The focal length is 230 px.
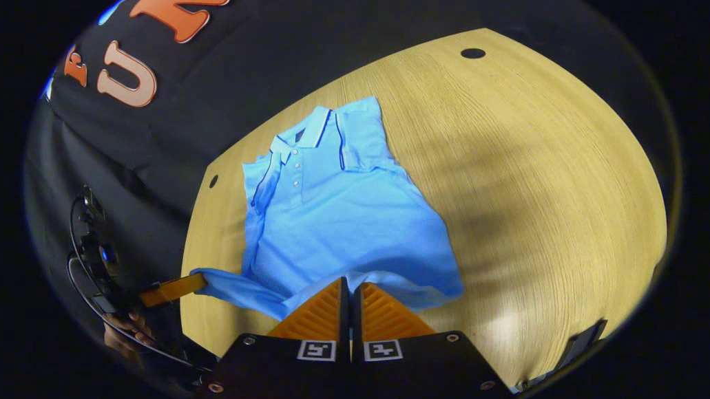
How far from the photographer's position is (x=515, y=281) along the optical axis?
0.156 m

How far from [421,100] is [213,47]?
47.1 cm

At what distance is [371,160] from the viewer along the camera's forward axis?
0.293 metres

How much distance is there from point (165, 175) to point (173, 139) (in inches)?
6.42

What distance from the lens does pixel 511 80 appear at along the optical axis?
23.6 centimetres

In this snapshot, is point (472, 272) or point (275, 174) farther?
point (275, 174)

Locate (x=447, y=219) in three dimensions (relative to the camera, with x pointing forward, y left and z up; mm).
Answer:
(222, -100, -26)

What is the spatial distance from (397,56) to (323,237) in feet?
1.568

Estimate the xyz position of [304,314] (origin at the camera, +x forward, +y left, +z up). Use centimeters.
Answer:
(9.8, 2.5, -6.8)

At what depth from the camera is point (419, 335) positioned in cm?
8.0

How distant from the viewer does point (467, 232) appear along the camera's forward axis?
0.204 metres

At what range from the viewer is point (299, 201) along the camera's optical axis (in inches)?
13.48

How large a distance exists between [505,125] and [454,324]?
269 millimetres

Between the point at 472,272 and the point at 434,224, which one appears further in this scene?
the point at 434,224

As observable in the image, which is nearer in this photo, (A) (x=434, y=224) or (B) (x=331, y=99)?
(A) (x=434, y=224)

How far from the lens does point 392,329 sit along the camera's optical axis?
0.086 metres

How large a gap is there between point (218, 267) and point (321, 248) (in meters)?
0.300

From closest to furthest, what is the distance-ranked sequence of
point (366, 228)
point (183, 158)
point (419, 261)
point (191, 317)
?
point (419, 261) < point (366, 228) < point (191, 317) < point (183, 158)

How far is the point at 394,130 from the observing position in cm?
31.7

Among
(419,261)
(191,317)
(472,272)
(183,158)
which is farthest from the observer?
(183,158)

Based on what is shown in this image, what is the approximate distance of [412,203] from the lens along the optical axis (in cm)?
24.7

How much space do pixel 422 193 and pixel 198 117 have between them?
673mm

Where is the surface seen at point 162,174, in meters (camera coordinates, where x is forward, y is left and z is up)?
(0.600, 0.734, 0.095)
